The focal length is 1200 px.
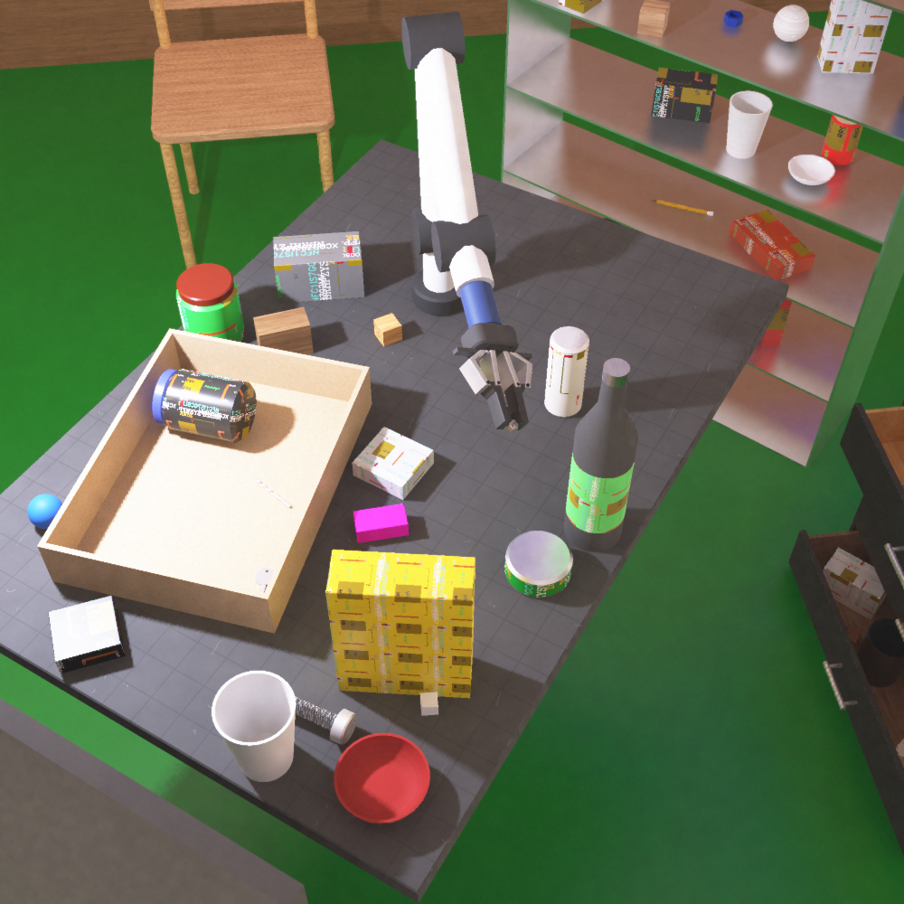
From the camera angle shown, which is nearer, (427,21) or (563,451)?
(427,21)

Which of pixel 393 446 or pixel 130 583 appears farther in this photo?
pixel 393 446

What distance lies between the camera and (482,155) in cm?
358.2

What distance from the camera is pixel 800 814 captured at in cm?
223.8

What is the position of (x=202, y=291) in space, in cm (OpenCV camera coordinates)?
(-35.9, -23.0, 172.4)

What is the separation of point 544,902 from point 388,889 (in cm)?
27.9

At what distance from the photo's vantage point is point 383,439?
1.649 meters

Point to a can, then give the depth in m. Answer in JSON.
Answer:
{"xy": [566, 371], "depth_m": 1.641}

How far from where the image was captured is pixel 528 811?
2.240 m

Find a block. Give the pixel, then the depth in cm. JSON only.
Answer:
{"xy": [428, 703], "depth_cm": 139.4}

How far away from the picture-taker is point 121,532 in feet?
5.174

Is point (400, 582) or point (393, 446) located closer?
point (400, 582)

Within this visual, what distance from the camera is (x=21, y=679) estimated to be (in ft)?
7.941

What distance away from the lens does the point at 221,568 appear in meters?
1.539

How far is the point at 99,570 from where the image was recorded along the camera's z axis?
4.847 feet

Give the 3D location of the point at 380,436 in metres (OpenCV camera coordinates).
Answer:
(-0.099, -0.022, 1.654)

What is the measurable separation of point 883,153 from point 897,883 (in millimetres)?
2256

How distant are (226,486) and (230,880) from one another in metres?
0.792

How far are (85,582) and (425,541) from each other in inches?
17.02
